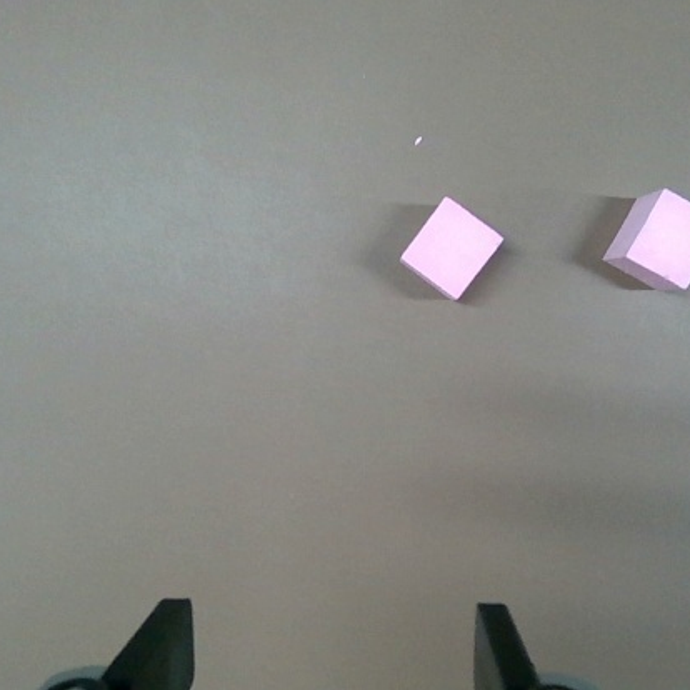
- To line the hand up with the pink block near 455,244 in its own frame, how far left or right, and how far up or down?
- Right 3.1 in; up 6.4 in
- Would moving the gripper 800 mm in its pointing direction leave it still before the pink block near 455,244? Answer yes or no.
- No
